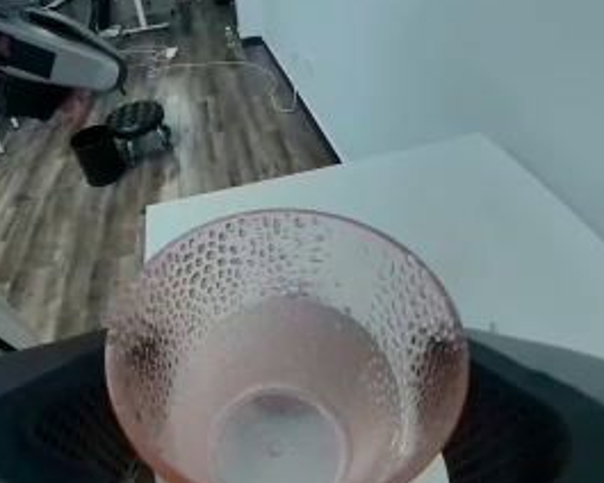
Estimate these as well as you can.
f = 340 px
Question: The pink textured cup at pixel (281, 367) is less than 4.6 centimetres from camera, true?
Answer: no

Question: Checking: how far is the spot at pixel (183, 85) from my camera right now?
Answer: roughly 246.6 centimetres

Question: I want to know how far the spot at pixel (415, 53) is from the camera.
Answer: roughly 82.2 centimetres

